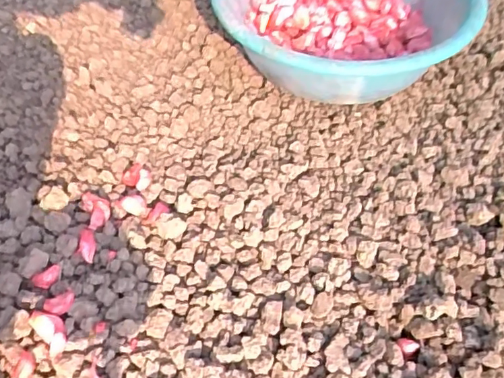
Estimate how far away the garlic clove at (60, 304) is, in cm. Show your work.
Edges: (42, 309), (74, 296)
Real size ≈ 3.1 cm
Apparent size = √((74 − 42)² + (309 − 296)²) = 35 px
Focal length ≈ 520 px
Distance from the camera = focal length × real size / apparent size = 520 × 3.1 / 35 = 46.1 cm
